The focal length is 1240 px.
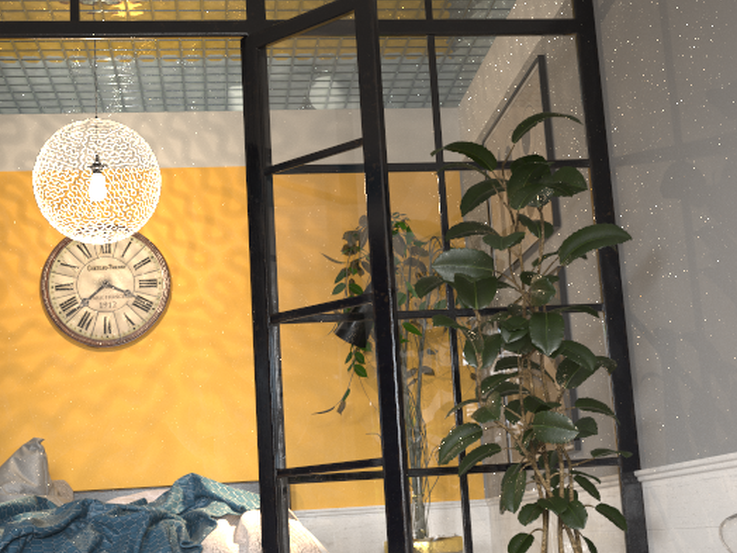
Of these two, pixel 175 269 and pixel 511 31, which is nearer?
pixel 511 31

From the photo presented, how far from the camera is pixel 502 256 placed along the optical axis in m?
4.71

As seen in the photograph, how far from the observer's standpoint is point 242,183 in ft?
24.2

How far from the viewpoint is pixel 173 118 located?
7426mm

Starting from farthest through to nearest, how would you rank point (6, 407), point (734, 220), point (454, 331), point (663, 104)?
1. point (6, 407)
2. point (454, 331)
3. point (663, 104)
4. point (734, 220)

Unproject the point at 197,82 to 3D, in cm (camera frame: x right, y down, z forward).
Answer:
(-96, -109, 700)

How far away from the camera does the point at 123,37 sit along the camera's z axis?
4709 mm

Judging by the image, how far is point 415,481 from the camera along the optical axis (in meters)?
4.48

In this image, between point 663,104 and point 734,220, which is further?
point 663,104

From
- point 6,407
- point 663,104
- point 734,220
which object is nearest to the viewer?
point 734,220

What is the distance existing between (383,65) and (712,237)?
155 centimetres

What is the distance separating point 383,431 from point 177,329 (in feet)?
10.7

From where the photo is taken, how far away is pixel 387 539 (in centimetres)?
404

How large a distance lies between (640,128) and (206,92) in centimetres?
334

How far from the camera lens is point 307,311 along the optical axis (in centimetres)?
439

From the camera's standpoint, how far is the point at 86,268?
281 inches

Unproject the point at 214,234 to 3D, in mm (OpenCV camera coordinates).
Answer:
(-902, -247, 7307)

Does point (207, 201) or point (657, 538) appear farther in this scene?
point (207, 201)

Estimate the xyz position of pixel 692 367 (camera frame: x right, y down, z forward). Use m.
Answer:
(1.06, 0.30, 4.06)

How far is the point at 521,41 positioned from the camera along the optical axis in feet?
16.1

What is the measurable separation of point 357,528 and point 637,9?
81.9 inches

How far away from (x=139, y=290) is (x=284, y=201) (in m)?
2.81

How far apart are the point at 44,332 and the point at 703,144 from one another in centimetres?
435
